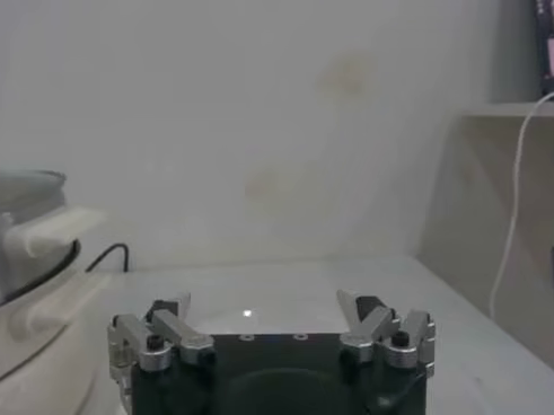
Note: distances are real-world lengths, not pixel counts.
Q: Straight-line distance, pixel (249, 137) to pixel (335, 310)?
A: 31.9 cm
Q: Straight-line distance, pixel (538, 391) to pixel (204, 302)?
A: 39.6 cm
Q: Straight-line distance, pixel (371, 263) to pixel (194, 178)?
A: 35.0 cm
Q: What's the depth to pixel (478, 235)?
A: 73.4 cm
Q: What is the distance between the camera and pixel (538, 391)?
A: 36.2 cm
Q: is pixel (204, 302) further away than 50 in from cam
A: No
